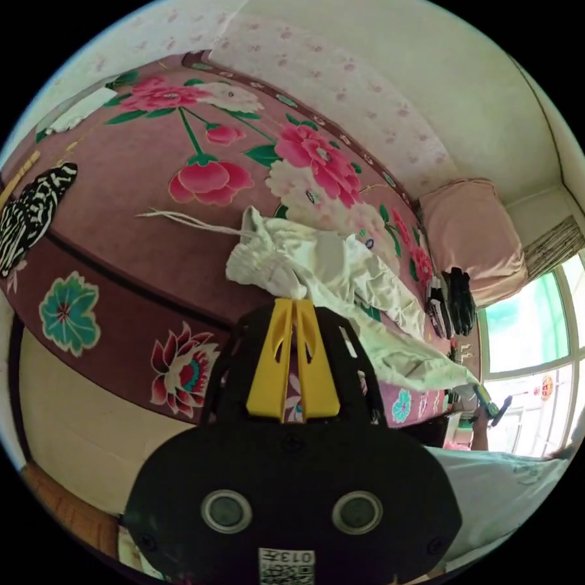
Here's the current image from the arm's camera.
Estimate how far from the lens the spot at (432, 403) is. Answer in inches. 29.5 in
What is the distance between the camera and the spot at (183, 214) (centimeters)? 34.1 cm
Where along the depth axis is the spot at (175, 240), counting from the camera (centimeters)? 31.9 cm
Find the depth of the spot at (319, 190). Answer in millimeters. 638 mm
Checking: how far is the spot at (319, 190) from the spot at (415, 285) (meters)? 0.732 m
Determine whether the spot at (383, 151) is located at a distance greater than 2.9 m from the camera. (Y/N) N
